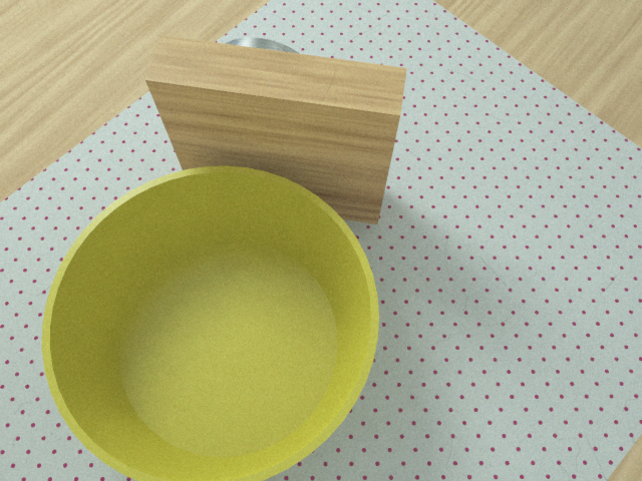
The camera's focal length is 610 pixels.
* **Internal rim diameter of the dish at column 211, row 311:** 14 centimetres
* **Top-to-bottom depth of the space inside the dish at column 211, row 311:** 5 centimetres
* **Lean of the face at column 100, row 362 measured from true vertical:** 17 deg
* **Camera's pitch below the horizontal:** 67 deg
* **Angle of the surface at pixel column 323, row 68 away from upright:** 90 deg
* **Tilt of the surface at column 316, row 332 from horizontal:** 0 deg
